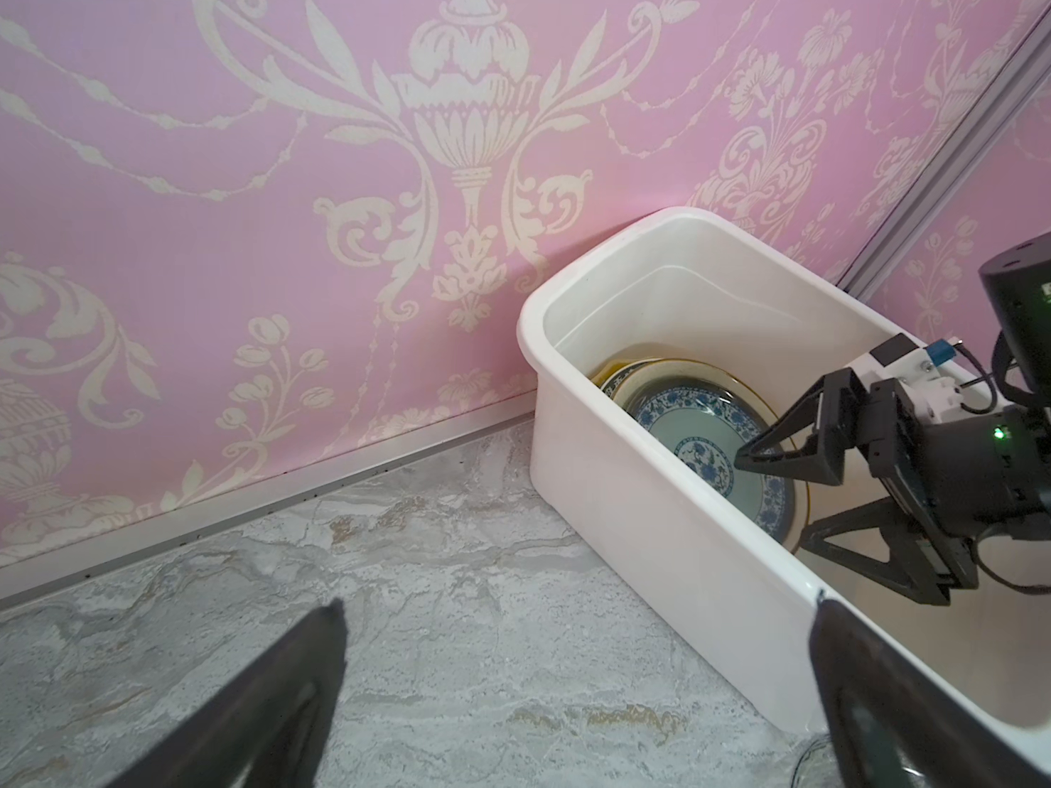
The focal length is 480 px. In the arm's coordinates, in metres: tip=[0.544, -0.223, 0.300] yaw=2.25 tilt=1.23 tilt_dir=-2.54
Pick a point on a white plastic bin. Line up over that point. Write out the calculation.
White plastic bin: pixel (685, 288)
Spot straight below the gripper: (482, 771)
Error right in the picture ≈ 0.140 m
Error up in the picture ≈ 0.319 m
Picture right, in the arm's axes = (cos(yaw), sin(yaw)) = (cos(2.25), sin(2.25)) = (-0.628, 0.778)
Picture up, in the arm's axes = (-sin(yaw), cos(yaw)) = (-0.778, -0.628)
Move = error right * picture right + error up * picture up = 0.140 * (-0.628, 0.778) + 0.319 * (-0.778, -0.628) = (-0.336, -0.091) m
Target = tip + move = (0.544, -0.223) + (-0.336, -0.091) = (0.208, -0.314) m
Length of the move = sqrt((-0.336)^2 + (-0.091)^2) = 0.348 m
Lined up before the move (within 0.02 m)? 0.348 >= 0.02, so no
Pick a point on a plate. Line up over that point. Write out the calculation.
Plate: pixel (699, 410)
Spot straight below the gripper: (482, 771)
Error right in the picture ≈ 0.158 m
Error up in the picture ≈ 0.229 m
Picture right, in the arm's axes = (cos(yaw), sin(yaw)) = (cos(2.25), sin(2.25)) = (-0.628, 0.778)
Picture up, in the arm's axes = (-sin(yaw), cos(yaw)) = (-0.778, -0.628)
Move = error right * picture right + error up * picture up = 0.158 * (-0.628, 0.778) + 0.229 * (-0.778, -0.628) = (-0.277, -0.021) m
Target = tip + move = (0.544, -0.223) + (-0.277, -0.021) = (0.267, -0.244) m
Length of the move = sqrt((-0.277)^2 + (-0.021)^2) = 0.278 m
Lined up before the move (within 0.02 m)? 0.278 >= 0.02, so no
